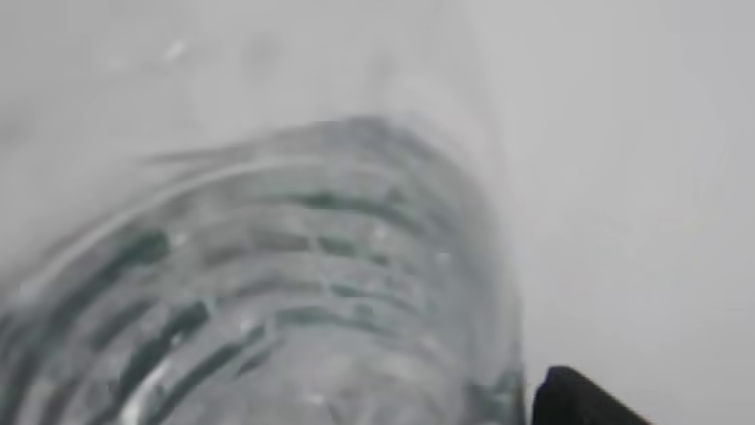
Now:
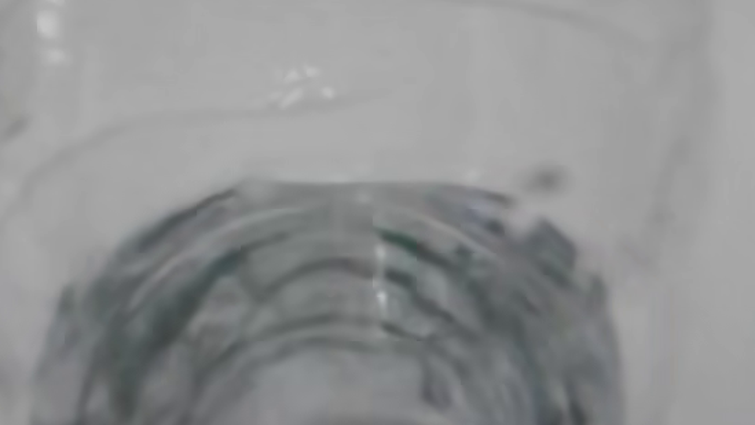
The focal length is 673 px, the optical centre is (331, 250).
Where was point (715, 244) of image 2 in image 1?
out of view
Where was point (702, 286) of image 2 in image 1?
out of view
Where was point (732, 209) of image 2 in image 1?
out of view
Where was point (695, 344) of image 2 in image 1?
out of view
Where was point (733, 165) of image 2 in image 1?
out of view
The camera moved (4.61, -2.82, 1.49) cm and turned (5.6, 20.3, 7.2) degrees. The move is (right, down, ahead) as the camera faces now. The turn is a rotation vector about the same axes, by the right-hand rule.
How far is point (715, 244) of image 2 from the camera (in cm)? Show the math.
Same point in image 1: out of view, so can't triangulate
Depth: about 21.5 cm
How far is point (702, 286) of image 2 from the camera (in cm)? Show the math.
Same point in image 1: out of view, so can't triangulate
Depth: about 20.2 cm
